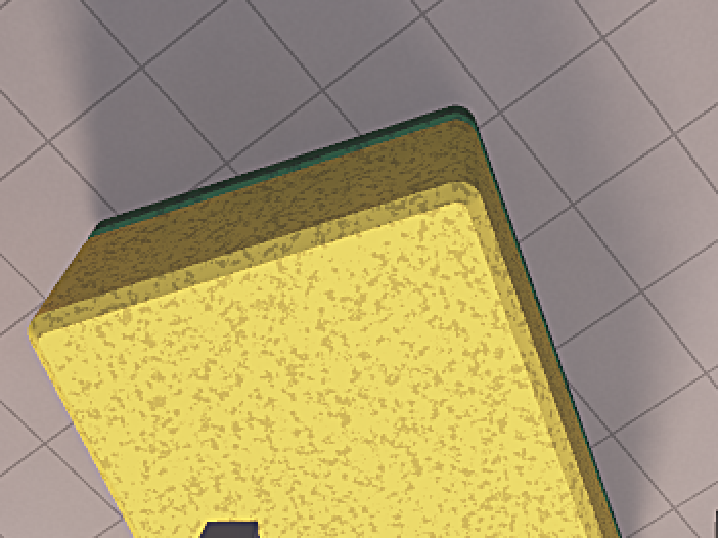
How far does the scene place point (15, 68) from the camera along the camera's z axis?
0.185 m

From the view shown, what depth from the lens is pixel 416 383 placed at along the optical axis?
0.535ft

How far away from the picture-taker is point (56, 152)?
190mm

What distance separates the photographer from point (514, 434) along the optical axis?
165 mm

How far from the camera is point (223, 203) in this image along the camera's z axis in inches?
7.04

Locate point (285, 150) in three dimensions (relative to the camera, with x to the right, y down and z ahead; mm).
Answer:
(-11, -18, 188)

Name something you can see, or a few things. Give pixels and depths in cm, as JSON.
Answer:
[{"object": "sponge", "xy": [354, 416], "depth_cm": 16.6}]

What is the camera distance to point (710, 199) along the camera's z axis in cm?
18.7

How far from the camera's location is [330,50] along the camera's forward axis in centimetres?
18.1

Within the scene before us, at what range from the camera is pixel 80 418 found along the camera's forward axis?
168mm

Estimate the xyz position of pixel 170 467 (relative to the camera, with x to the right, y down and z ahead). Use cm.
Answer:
(-2.5, 2.7, 17.1)
